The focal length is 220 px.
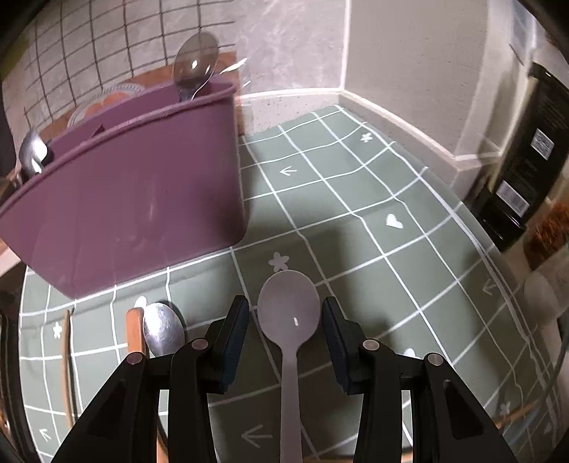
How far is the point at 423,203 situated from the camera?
0.17 metres

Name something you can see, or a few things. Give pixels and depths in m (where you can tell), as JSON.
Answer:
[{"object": "metal spoon", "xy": [196, 66], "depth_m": 0.110}, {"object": "white spoon", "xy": [289, 314], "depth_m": 0.115}, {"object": "purple utensil holder", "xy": [137, 201], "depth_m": 0.098}, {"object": "wooden spoon", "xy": [136, 332], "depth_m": 0.106}, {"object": "green checked mat", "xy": [356, 201], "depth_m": 0.187}, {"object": "chopstick", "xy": [66, 357]}]

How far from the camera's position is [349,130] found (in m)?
0.24

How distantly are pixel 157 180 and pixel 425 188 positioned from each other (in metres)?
0.21

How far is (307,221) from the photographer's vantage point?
17.3 cm

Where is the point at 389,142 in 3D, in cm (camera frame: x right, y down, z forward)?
(11.2, -9.6, 20.8)

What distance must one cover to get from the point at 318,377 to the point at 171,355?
7.6 centimetres

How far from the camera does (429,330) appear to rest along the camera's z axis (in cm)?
11.3

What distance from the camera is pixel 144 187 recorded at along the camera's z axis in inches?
3.72

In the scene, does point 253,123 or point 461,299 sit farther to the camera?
point 253,123

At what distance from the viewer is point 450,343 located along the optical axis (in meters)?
0.10

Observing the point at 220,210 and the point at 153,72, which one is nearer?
the point at 220,210

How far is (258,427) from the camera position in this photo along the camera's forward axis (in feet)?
0.27

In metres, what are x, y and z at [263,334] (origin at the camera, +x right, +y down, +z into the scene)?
(-0.012, 0.058, 0.117)

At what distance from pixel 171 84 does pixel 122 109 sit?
0.04 metres

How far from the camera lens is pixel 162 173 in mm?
95

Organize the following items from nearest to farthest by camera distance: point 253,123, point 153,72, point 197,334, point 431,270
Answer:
point 197,334, point 431,270, point 153,72, point 253,123

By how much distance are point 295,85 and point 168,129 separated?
0.774ft
